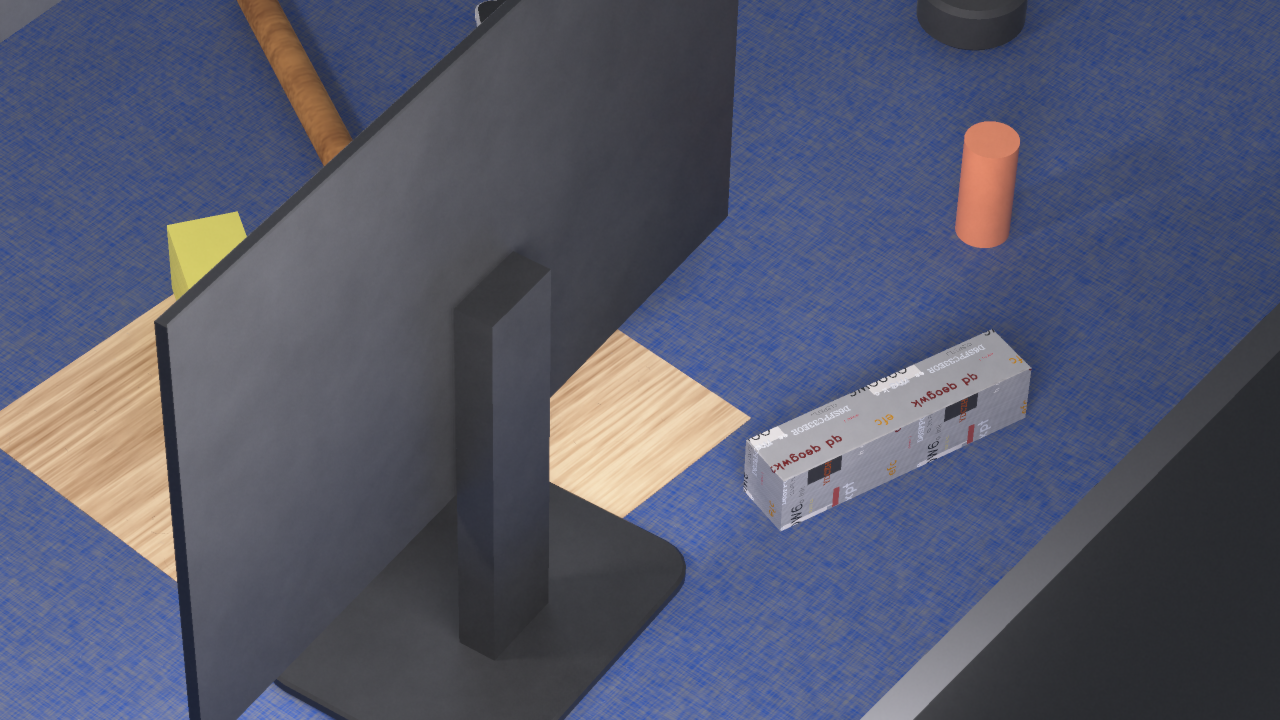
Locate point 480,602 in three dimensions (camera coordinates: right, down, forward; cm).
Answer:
(-9.1, 13.9, 231.8)

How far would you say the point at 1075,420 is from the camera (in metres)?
2.509

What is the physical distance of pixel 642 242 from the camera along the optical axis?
7.693 ft

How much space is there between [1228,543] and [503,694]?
0.422 metres

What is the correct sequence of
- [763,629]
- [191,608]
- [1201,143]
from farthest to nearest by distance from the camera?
[1201,143], [763,629], [191,608]

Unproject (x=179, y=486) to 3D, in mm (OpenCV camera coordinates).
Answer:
(-226, 62, 1990)

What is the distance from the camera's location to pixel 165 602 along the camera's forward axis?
2.386 metres

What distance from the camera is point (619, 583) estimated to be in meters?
2.390

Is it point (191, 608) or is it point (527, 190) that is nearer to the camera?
point (191, 608)

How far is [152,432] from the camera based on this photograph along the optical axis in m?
2.484

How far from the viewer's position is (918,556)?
242.5 centimetres

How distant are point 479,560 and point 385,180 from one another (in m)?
0.328

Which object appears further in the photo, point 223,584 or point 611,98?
point 611,98

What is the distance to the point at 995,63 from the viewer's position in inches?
108.20

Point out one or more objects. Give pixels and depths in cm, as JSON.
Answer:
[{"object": "cylinder", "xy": [987, 184], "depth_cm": 257.9}]

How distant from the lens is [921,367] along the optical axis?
2.475 meters

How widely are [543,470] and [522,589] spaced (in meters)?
0.084

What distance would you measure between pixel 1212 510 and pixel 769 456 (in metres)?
0.318
